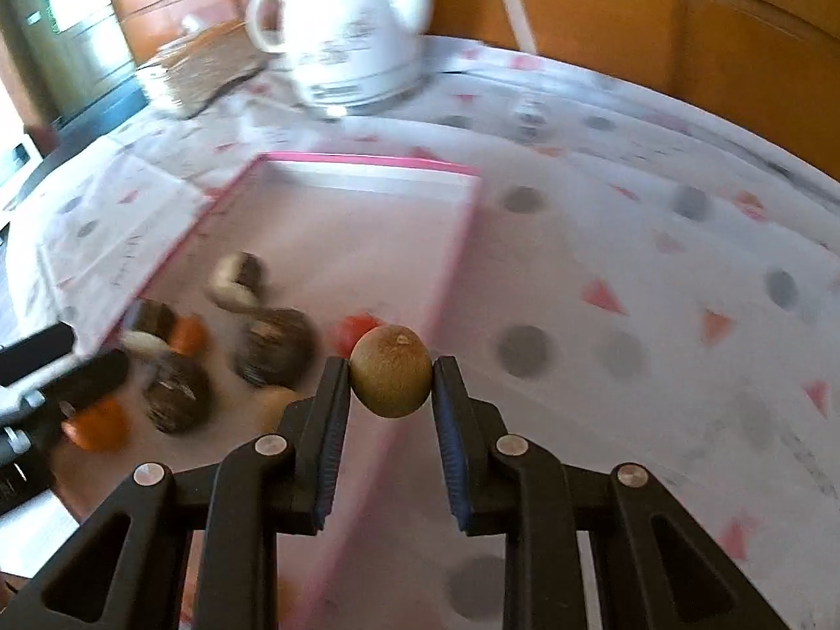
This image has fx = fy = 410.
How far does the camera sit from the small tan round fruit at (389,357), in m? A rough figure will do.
Around 0.11 m.
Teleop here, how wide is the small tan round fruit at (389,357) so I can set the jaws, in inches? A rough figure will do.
About 1 in, judging by the image.
